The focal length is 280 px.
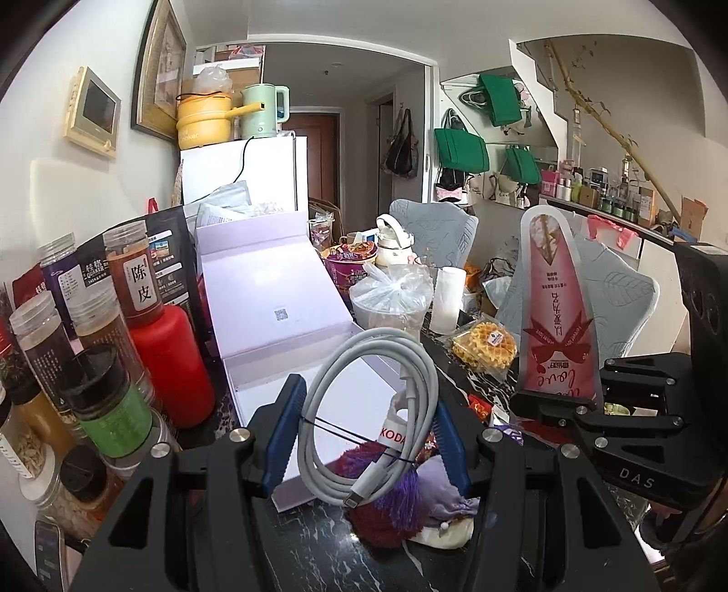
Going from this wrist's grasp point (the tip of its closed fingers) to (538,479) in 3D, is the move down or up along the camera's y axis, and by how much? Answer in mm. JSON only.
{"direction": "down", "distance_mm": 17}

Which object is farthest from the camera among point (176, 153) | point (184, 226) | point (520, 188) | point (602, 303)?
point (520, 188)

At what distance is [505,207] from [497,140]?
2.150 ft

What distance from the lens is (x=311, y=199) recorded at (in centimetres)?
166.4

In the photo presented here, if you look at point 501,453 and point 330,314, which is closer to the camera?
point 501,453

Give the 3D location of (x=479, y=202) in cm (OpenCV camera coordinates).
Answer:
(102.1, -92.4, 216.9)

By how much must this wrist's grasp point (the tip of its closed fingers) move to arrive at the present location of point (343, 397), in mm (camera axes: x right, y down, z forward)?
(-27, 93, 255)

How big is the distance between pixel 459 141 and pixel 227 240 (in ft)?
6.20

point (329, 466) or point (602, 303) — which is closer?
point (329, 466)

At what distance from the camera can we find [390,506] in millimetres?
177

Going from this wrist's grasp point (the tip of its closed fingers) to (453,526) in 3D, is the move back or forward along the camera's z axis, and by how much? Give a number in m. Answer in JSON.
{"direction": "forward", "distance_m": 0.064}

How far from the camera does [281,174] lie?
979 mm

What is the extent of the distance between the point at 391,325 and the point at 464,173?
1.93 metres

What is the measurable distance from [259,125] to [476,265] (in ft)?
6.64

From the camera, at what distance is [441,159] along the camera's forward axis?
1.76 m

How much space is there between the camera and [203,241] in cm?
44.8

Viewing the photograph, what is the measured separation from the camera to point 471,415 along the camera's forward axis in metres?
0.09

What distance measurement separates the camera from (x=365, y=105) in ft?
9.03

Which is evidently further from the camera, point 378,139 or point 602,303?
point 378,139

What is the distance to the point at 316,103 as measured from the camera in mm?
2947

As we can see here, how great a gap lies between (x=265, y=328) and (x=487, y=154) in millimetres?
2129

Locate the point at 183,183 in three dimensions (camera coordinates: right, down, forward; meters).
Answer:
(-0.682, -0.474, 0.828)

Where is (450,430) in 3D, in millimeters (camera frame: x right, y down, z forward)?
(29, 41, 84)

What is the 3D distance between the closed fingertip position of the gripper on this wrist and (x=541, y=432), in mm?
130

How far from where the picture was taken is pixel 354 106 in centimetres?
296.5

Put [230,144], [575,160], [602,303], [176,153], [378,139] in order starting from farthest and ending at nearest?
[378,139], [575,160], [176,153], [230,144], [602,303]

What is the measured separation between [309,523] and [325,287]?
374 mm
